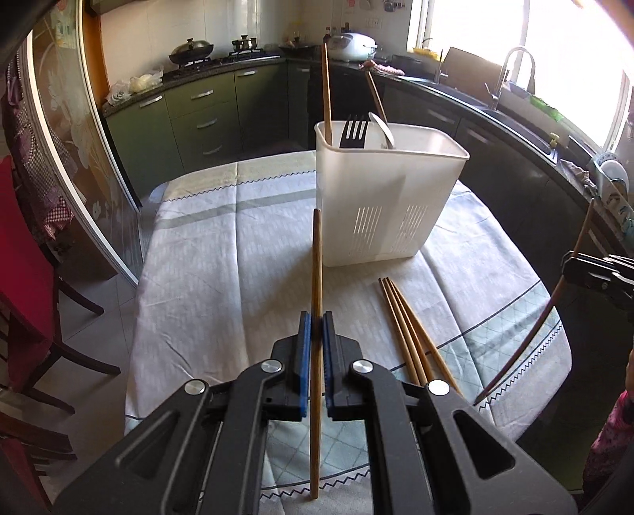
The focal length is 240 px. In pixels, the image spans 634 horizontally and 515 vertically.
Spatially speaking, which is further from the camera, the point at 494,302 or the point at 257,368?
the point at 494,302

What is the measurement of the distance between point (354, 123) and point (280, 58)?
65.55 inches

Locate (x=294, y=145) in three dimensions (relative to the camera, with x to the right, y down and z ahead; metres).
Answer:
(-0.166, -0.923, 1.813)

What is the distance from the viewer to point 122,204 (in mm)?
1027

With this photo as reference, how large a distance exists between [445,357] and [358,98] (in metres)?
1.237

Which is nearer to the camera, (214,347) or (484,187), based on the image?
(214,347)

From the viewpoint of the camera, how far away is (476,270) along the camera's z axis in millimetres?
298

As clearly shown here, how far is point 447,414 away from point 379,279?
0.763ft

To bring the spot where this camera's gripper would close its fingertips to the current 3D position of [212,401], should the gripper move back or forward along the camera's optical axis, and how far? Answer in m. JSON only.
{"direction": "back", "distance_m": 0.065}

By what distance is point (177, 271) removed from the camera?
283mm

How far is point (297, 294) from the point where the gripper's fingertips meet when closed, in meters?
0.141

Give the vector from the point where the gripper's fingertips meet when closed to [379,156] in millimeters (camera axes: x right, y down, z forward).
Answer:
(50, -114, 41)

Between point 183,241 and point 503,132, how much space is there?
3.178 feet

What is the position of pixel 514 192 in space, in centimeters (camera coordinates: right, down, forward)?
(72.2, -24.3, 63.5)

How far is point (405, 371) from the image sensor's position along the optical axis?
217 mm

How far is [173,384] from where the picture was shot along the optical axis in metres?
0.197

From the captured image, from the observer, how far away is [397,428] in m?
0.052

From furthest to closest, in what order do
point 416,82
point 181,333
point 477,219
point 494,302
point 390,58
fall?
1. point 390,58
2. point 416,82
3. point 477,219
4. point 494,302
5. point 181,333

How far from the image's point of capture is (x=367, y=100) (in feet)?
3.281

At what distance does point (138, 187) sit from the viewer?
1.316 metres

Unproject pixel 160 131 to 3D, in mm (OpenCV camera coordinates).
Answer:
(-975, -808, 1154)

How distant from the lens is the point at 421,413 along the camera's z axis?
0.063 m

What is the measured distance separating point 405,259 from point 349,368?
0.253 metres

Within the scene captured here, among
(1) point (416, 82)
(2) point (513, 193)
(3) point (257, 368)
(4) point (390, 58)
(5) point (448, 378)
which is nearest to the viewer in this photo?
(3) point (257, 368)

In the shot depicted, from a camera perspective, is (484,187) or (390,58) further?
(390,58)

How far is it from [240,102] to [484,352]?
5.842 ft

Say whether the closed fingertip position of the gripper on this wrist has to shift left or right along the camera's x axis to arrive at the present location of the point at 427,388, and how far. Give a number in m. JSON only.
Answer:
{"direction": "right", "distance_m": 0.037}
